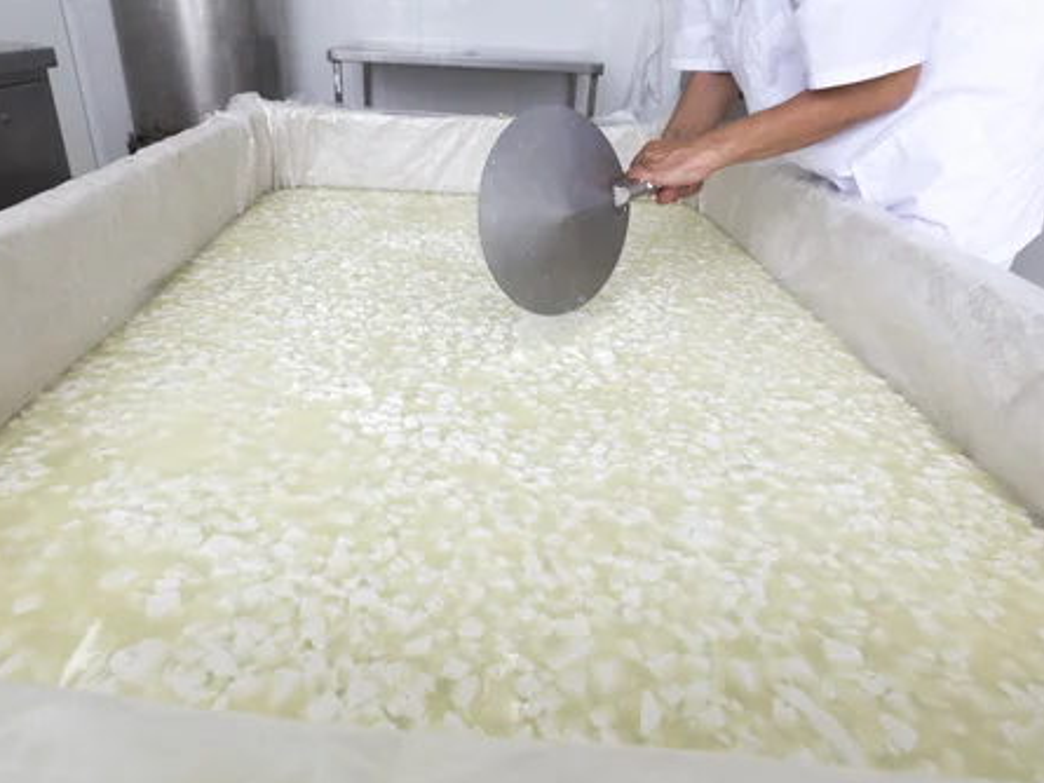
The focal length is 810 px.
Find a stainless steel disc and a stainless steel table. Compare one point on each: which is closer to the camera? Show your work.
Stainless steel disc: at (552, 212), depth ≈ 119.0 cm
Stainless steel table: at (465, 64), depth ≈ 318.9 cm
Compare the depths: 119.0 < 318.9
Answer: stainless steel disc
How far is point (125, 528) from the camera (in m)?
0.82
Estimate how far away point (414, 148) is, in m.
1.89
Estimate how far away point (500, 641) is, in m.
0.74
